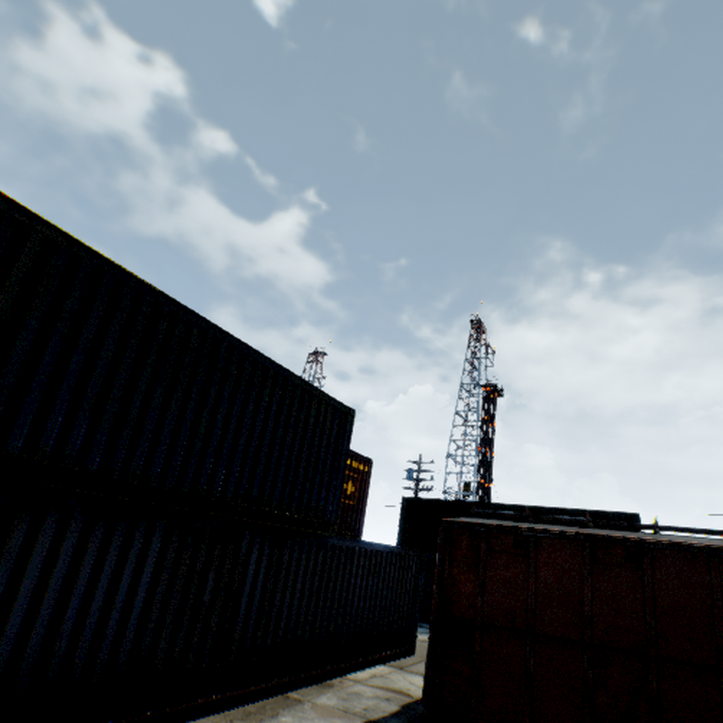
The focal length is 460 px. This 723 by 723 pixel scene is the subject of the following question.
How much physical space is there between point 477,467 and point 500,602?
50974 mm

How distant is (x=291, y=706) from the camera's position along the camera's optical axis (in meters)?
7.88

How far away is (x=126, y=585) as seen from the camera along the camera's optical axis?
6336 mm

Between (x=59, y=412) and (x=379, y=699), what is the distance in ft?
26.1

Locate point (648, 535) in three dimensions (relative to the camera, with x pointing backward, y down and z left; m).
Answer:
(-7.34, 3.07, -4.97)

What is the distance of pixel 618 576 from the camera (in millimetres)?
6698

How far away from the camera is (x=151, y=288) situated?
7101 millimetres

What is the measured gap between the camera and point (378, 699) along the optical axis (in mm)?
8766

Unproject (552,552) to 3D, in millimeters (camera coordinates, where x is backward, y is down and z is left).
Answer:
(-7312, 3304, -3251)

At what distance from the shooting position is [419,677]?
10.7 metres

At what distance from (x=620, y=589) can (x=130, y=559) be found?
7.25m

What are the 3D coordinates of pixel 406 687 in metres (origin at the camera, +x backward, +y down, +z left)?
(-9.77, 7.46, -1.06)

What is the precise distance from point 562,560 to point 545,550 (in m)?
0.31

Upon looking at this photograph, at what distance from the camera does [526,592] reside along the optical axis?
7.25 meters

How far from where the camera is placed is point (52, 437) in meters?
5.78

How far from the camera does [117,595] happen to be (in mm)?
6224

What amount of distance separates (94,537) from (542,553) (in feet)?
22.0
